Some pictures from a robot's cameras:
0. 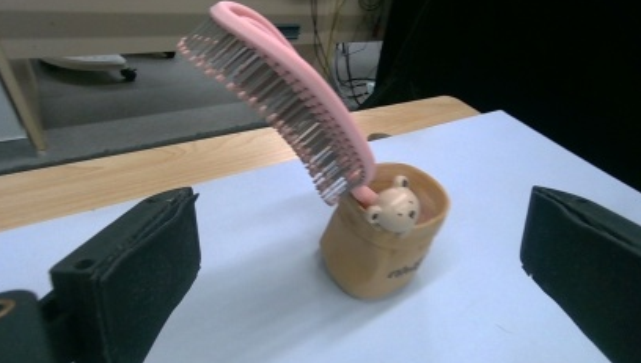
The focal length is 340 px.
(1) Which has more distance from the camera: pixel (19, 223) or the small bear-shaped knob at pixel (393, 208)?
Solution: pixel (19, 223)
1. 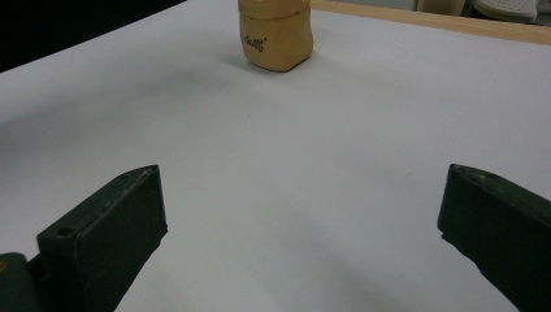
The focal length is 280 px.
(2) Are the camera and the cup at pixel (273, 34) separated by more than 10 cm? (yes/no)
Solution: Yes.
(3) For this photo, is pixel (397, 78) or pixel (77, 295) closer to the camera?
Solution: pixel (77, 295)
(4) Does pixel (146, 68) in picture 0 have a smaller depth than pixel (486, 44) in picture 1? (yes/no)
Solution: No.
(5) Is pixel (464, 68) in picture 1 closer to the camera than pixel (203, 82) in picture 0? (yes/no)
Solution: Yes.
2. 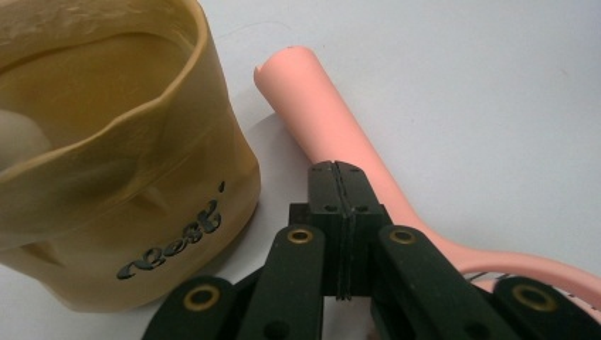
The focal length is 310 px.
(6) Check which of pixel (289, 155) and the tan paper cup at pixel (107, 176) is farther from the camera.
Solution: pixel (289, 155)
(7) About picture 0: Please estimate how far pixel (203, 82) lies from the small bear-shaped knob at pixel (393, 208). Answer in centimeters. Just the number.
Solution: 178.5
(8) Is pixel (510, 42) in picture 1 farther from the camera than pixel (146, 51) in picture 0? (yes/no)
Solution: No.
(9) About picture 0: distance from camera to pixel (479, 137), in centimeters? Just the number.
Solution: 49.3
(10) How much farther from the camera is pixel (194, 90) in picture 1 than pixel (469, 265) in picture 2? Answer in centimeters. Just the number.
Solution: 23.5
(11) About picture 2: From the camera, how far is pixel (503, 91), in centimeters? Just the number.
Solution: 16.3
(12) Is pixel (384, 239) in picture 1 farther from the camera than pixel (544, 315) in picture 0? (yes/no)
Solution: No.
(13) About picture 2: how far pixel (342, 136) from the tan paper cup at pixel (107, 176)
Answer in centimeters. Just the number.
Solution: 7.2
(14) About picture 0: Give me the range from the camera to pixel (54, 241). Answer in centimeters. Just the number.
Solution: 25.4
